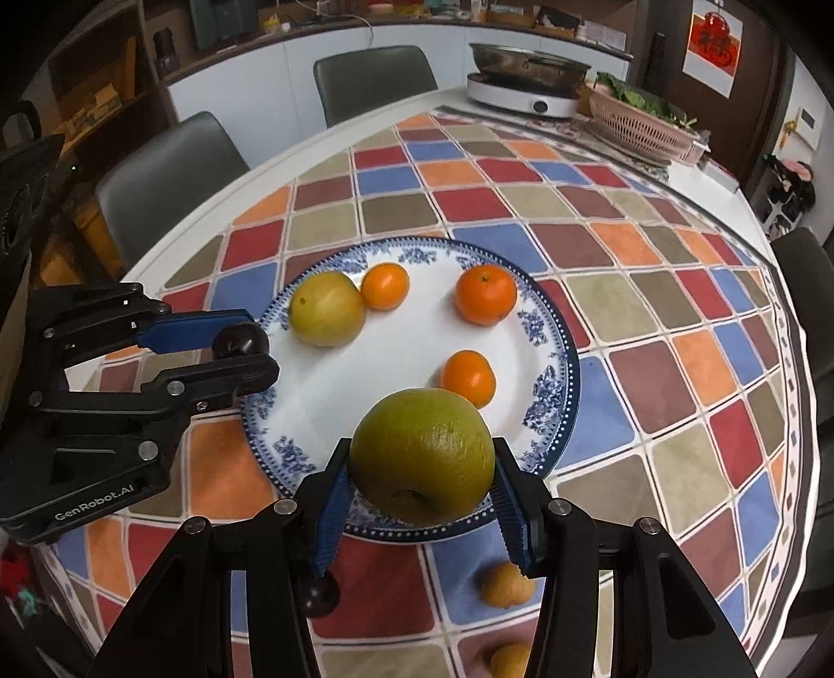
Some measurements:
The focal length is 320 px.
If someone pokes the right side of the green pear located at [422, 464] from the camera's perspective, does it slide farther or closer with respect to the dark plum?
closer
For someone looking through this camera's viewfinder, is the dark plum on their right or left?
left
